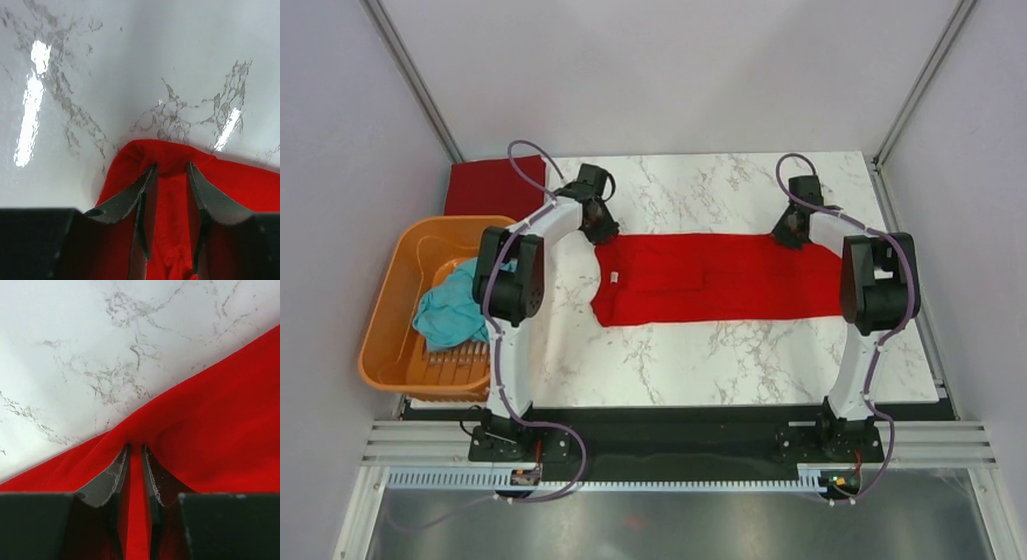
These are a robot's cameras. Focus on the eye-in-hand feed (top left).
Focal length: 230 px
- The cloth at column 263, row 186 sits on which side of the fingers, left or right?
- right
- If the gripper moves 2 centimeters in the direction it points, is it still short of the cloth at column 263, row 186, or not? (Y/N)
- N
